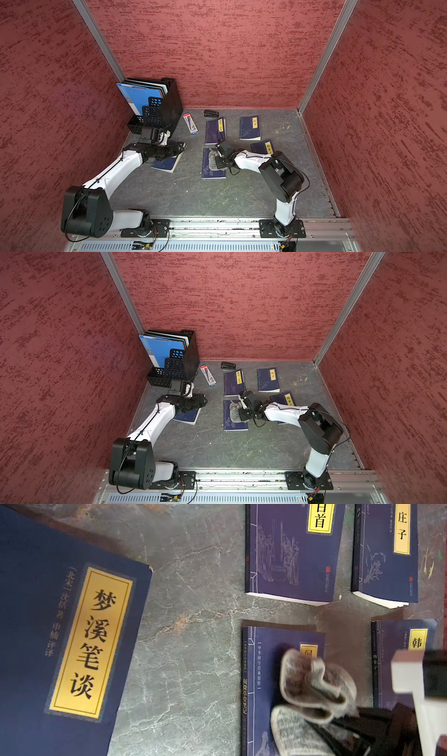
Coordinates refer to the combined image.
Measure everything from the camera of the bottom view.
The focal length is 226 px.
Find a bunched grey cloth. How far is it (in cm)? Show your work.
Pixel: (310, 690)
Opposite edges: (306, 755), (324, 662)
Size in pixels = sqrt((324 - 306)^2 + (755 - 662)^2) = 95 px
Physical size ≈ 11.4 cm
Distance = focal length * physical size / size in pixels = 226 * 11.4 / 95 = 27.1 cm
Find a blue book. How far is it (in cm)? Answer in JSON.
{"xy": [257, 733], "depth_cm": 25.2}
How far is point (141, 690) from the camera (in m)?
0.198
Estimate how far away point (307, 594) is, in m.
0.285
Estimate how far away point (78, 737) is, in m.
0.147
